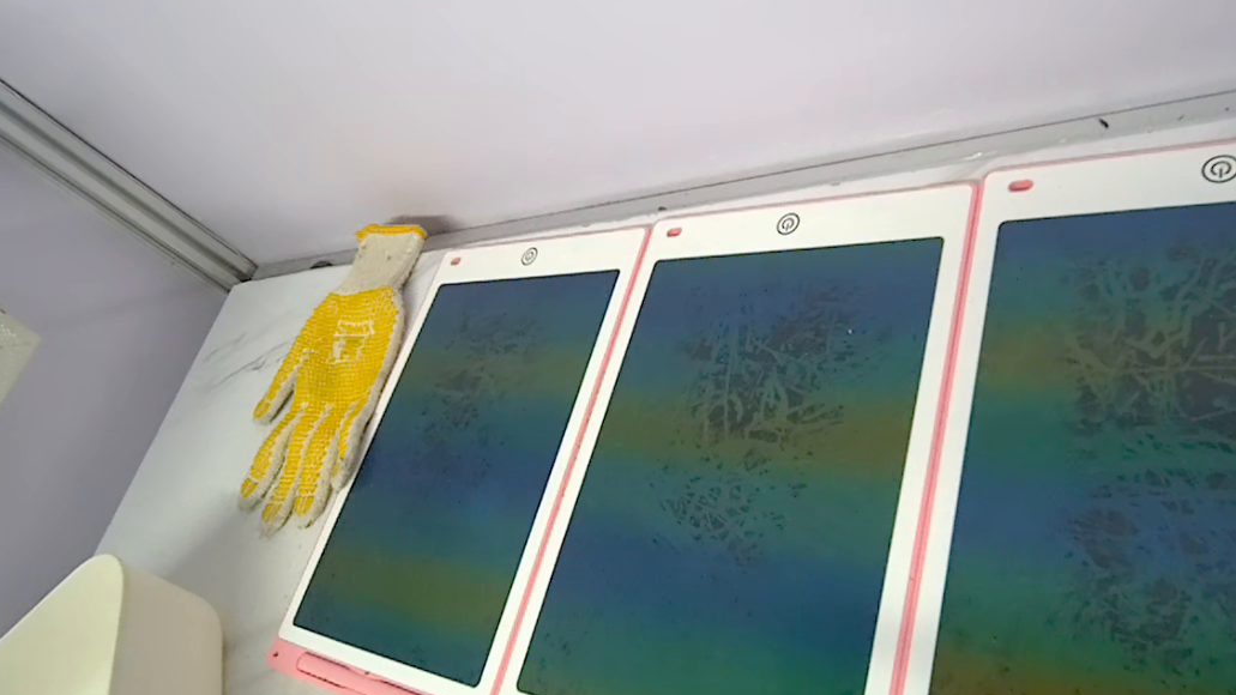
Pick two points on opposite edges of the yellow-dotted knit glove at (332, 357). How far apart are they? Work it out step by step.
Real size ≈ 23.4 cm
Opposite edges: (270, 532), (380, 227)
Apparent size = sqrt((380 - 270)^2 + (532 - 227)^2) = 324 px
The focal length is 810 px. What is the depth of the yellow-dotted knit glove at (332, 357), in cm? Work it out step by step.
Depth = focal length * real size / apparent size = 810 * 23.4 / 324 = 58.5 cm
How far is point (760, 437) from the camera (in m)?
0.389
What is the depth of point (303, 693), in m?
0.471
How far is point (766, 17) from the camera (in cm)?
40.3
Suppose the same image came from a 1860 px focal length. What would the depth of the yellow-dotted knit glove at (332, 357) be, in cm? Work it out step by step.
Depth = focal length * real size / apparent size = 1860 * 23.4 / 324 = 134.3 cm
